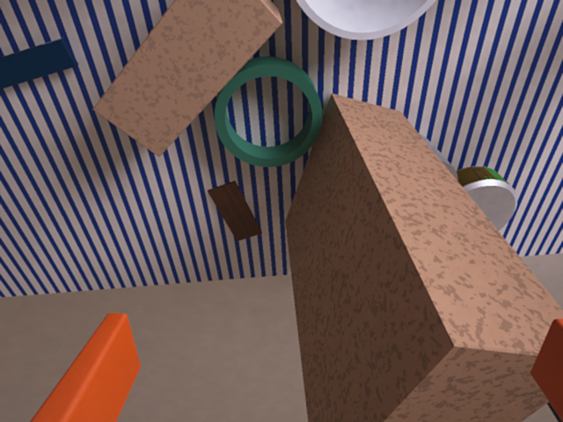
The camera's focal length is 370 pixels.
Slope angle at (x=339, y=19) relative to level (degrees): 49
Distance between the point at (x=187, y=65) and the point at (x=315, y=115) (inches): 4.6
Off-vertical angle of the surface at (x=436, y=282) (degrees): 0
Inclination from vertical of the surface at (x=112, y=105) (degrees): 90
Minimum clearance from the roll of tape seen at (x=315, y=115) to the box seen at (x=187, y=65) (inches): 0.2
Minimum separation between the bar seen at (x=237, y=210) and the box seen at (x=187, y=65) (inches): 3.0
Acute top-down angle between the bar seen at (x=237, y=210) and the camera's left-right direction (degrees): 70
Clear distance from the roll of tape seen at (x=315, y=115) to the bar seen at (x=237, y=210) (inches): 1.5
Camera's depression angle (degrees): 53
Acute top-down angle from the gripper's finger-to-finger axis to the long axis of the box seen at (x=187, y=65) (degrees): 43
